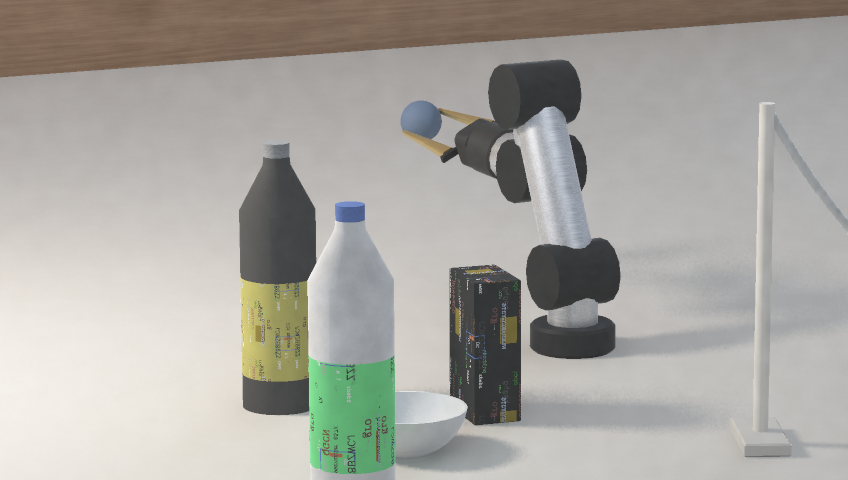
(1) Compared with the box at pixel (x=485, y=343), is the ball at pixel (x=421, y=119) closer to the camera?
(A) Yes
(B) No
Solution: B
(2) dist the bottle at pixel (x=276, y=286) to the ball at pixel (x=421, y=119)?
(A) 0.66 meters
(B) 1.02 meters
(C) 0.42 meters
(D) 1.57 meters
Solution: A
(3) Check: the bottle at pixel (x=276, y=286) nearer than 1 meter to camera?
(A) No
(B) Yes
Solution: A
(4) If I drew a straight line from pixel (x=695, y=284) to the box at pixel (x=485, y=343), how long would it be?
(A) 0.37 meters
(B) 0.78 meters
Solution: B
